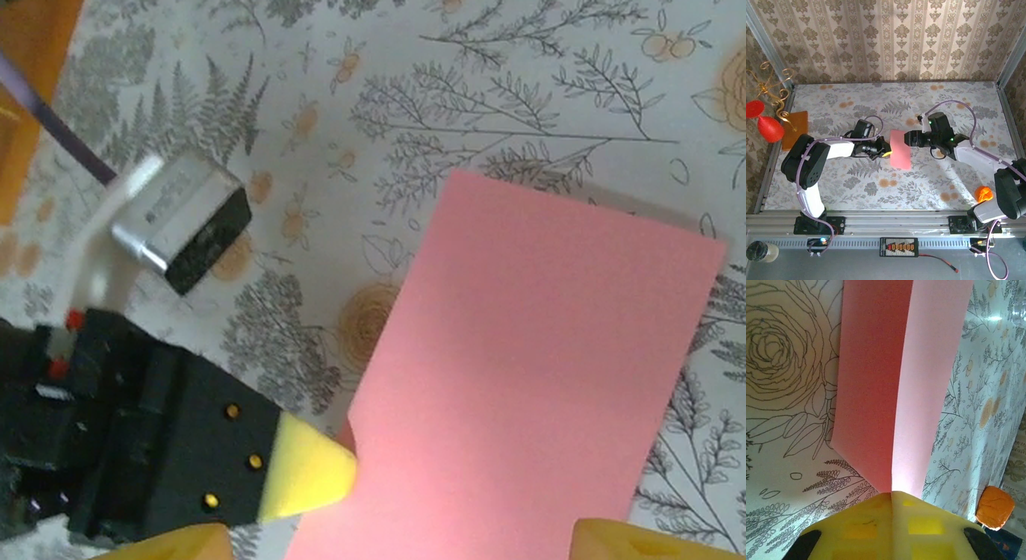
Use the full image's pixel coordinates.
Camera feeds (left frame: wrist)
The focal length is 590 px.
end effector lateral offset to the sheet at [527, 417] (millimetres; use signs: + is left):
-46
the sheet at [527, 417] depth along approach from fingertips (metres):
0.104
